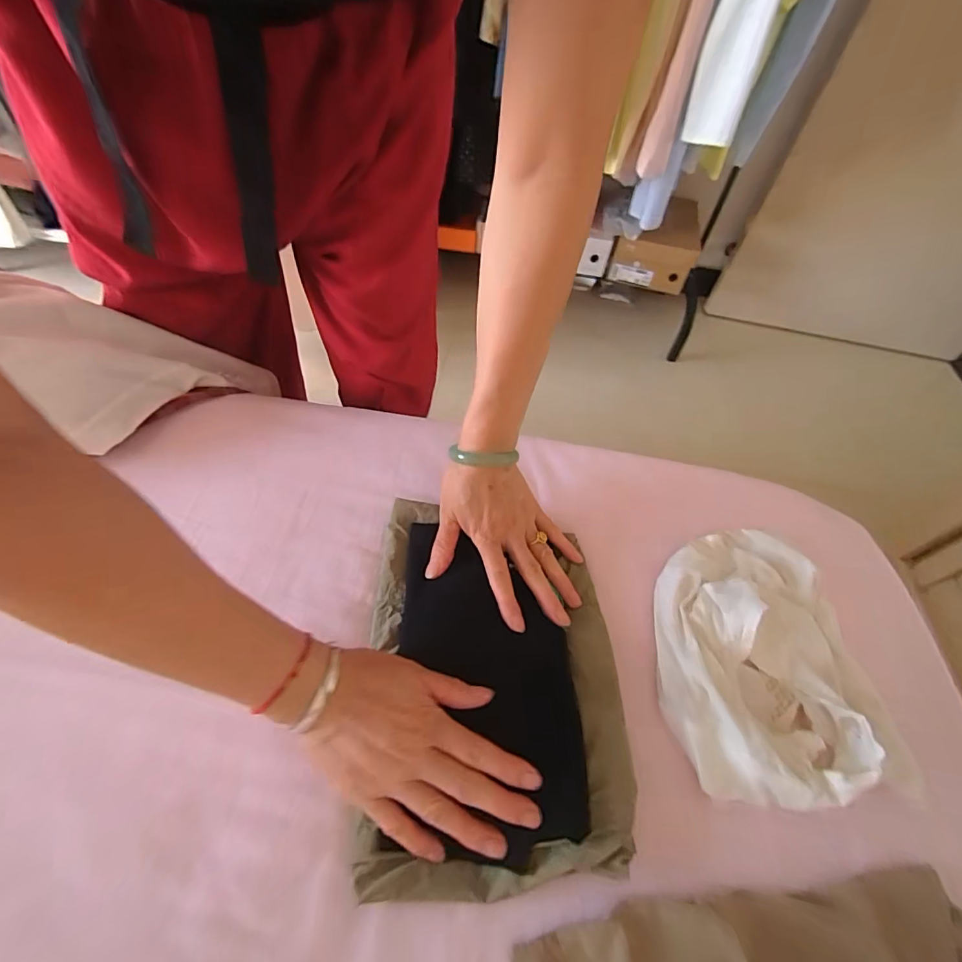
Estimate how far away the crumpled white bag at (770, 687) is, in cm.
38.9
